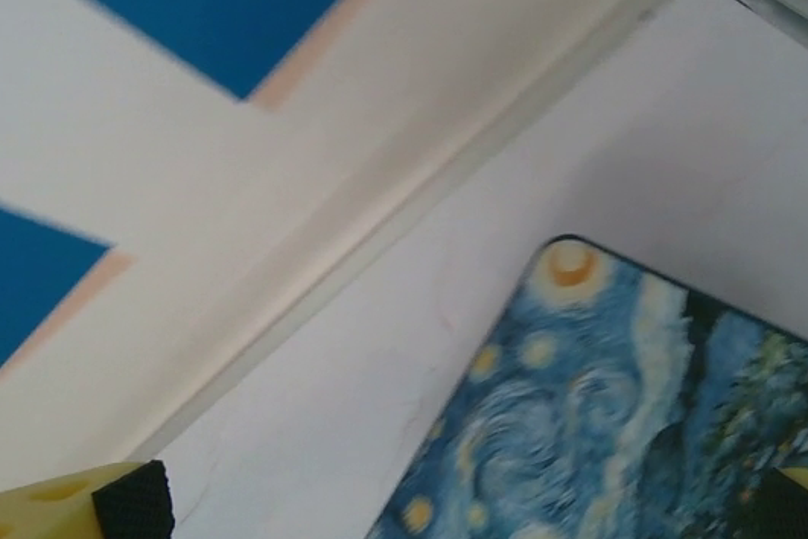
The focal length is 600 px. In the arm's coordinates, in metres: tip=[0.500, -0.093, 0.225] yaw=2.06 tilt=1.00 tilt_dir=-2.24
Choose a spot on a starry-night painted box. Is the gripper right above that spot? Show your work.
Starry-night painted box: at (566, 507)
Where the gripper would land: (672, 521)
Error right in the picture ≈ -0.036 m
Error up in the picture ≈ 0.005 m
Picture right, in the arm's axes = (cos(yaw), sin(yaw)) = (cos(2.06), sin(2.06)) = (-0.470, 0.883)
Picture up, in the arm's axes = (-sin(yaw), cos(yaw)) = (-0.883, -0.470)
Move = error right × picture right + error up × picture up = -0.036 × (-0.470, 0.883) + 0.005 × (-0.883, -0.470) = (0.013, -0.034) m
Target = tip + move = (0.500, -0.093) + (0.013, -0.034) = (0.513, -0.127) m
Length of the move = √(0.013² + (-0.034)²) = 0.036 m
Lined up (within 0.02 m)? 0.036 ≥ 0.02, so no
